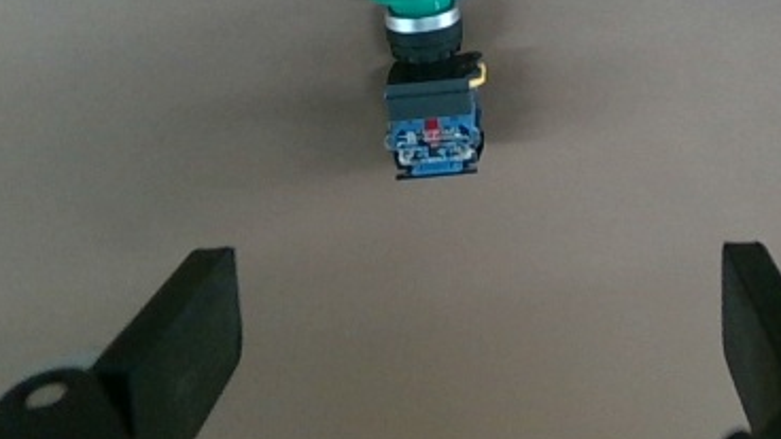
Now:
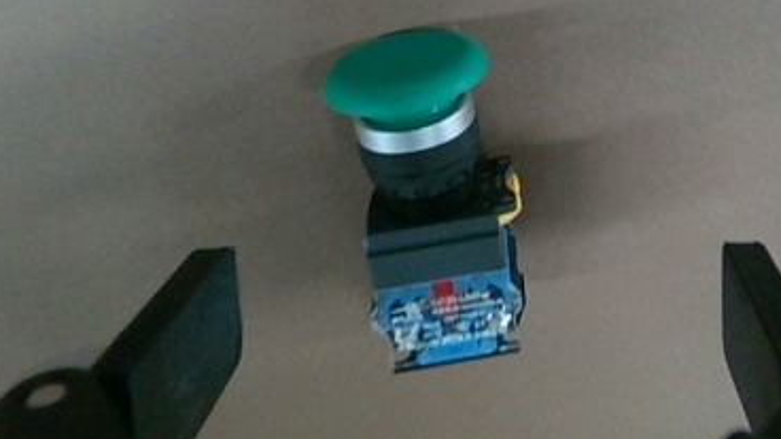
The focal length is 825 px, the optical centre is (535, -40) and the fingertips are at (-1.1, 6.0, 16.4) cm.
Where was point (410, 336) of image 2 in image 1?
[408, 155]
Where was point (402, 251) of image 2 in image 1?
[407, 97]
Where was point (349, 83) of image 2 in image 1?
out of view
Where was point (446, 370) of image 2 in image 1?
[431, 181]
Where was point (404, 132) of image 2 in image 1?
[415, 19]
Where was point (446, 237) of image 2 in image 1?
[436, 91]
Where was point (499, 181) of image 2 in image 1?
[472, 63]
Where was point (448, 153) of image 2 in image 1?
[442, 36]
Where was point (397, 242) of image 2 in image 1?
[405, 91]
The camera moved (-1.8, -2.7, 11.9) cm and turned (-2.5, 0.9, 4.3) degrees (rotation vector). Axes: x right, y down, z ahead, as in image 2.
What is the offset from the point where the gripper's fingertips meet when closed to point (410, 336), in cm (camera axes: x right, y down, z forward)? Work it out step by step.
In image 1: (408, 155)
Lens distortion: small
Without the rotation = (408, 155) rotated by (2.5, -0.9, -4.3) degrees = (410, 127)
Parallax in y = 127 − 336 = -209 px
Pixels from centre = 127 − (-40) = 167 px
Depth = (focal length × move down − pixels from centre × move ahead) / parallax = (825 × (-2.7) − 167 × 11.9) / (-209) = (-2227.5 − 1987.3) / (-209) = -4214.8 / (-209) = 20.2 cm
Right of the camera = (x − centre x) × depth / focal length = (410 − 535) × 20.2 / 825 = -3.1 cm
Down from the camera = (y − centre y) × depth / focal length = (336 − (-40)) × 20.2 / 825 = 9.2 cm
From the fingertips = (right, down, depth) − fingertips = (-3.1, 9.2, 20.2) − (-1.1, 6.0, 16.4) = (-2.0, 3.2, 3.8) cm
Between the fingers? no
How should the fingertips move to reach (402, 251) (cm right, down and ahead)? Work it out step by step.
In image 1: (407, 97)
Lens distortion: small
Without the rotation = (407, 97) rotated by (2.5, -0.9, -4.3) degrees = (404, 70)
Parallax in y = 70 − 251 = -181 px
Pixels from centre = 70 − (-40) = 110 px
Depth = (focal length × move down − pixels from centre × move ahead) / parallax = (825 × (-2.7) − 110 × 11.9) / (-181) = (-2227.5 − 1309) / (-181) = -3536.5 / (-181) = 19.5 cm
Right of the camera = (x − centre x) × depth / focal length = (402 − 535) × 19.5 / 825 = -3.1 cm
Down from the camera = (y − centre y) × depth / focal length = (251 − (-40)) × 19.5 / 825 = 6.9 cm
From the fingertips = (right, down, depth) − fingertips = (-3.1, 6.9, 19.5) − (-1.1, 6.0, 16.4) = (-2.0, 0.9, 3.1) cm
Between the fingers? no
